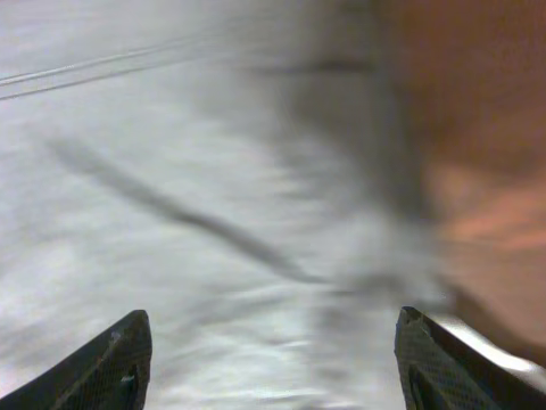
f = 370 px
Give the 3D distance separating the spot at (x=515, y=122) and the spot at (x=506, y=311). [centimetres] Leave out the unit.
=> 8.0
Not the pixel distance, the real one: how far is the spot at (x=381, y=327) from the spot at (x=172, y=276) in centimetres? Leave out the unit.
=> 11.3
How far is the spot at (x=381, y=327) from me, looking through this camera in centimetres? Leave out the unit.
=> 17.6
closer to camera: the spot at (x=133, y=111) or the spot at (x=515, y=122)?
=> spot at (x=515, y=122)
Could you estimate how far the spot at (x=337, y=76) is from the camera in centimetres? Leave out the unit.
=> 16.7
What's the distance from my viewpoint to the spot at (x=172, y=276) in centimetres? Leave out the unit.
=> 20.4
